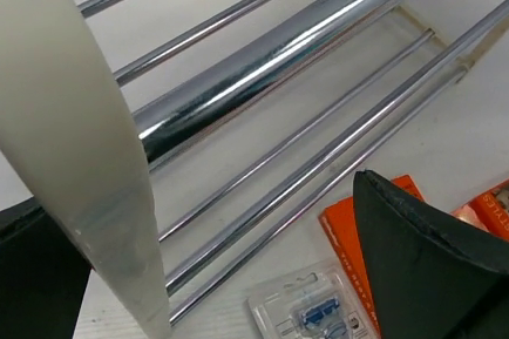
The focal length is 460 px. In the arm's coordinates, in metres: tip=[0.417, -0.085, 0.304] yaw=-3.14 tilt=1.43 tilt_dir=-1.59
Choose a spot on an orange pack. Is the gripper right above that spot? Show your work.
Orange pack: at (337, 218)
Where the gripper would land: (200, 316)
Error right in the image ≈ 0.119 m
Error up in the image ≈ 0.085 m
Image right, in the arm's axes = (cos(yaw), sin(yaw)) = (cos(-3.14), sin(-3.14)) = (-1.000, -0.002)
Image up, in the arm's axes = (-sin(yaw), cos(yaw)) = (0.002, -1.000)
Move = error right × image right + error up × image up = 0.119 × (-1.000, -0.002) + 0.085 × (0.002, -1.000) = (-0.119, -0.085) m
New position = tip + move = (0.417, -0.085) + (-0.119, -0.085) = (0.298, -0.170) m
Length of the move = √((-0.119)² + (-0.085)²) = 0.146 m
Lined up (within 0.02 m)? 0.146 ≥ 0.02, so no
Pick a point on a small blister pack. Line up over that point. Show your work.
Small blister pack: at (318, 333)
Where the gripper would land: (200, 316)
Error right in the image ≈ 0.097 m
Error up in the image ≈ -0.013 m
Image right, in the arm's axes = (cos(yaw), sin(yaw)) = (cos(-3.14), sin(-3.14)) = (-1.000, -0.002)
Image up, in the arm's axes = (-sin(yaw), cos(yaw)) = (0.002, -1.000)
Move = error right × image right + error up × image up = 0.097 × (-1.000, -0.002) + (-0.013) × (0.002, -1.000) = (-0.097, 0.013) m
New position = tip + move = (0.417, -0.085) + (-0.097, 0.013) = (0.320, -0.072) m
Length of the move = √((-0.097)² + 0.013²) = 0.098 m
Lined up to begin with (within 0.02 m)? 0.098 ≥ 0.02, so no
